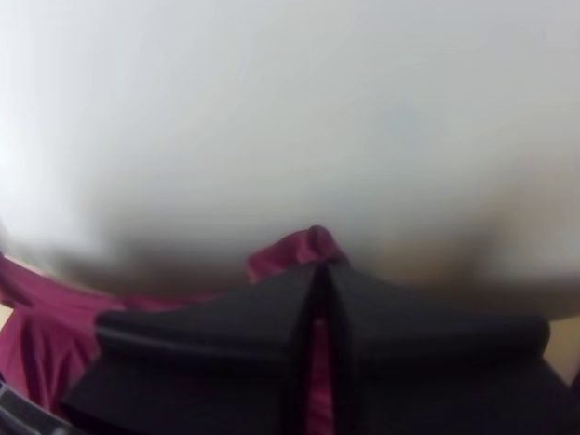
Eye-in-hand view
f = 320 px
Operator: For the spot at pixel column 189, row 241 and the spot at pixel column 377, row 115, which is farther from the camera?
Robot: the spot at pixel column 189, row 241
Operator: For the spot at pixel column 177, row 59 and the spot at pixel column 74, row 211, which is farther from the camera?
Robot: the spot at pixel column 74, row 211
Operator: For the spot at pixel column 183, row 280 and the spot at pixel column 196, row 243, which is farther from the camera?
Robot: the spot at pixel column 183, row 280
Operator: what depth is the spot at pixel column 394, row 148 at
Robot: about 29.4cm
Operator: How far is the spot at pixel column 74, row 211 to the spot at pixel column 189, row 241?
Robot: about 27.4cm
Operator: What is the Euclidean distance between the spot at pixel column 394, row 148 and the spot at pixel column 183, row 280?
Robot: about 41.2cm
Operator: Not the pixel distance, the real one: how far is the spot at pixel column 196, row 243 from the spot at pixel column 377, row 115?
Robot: about 31.2cm
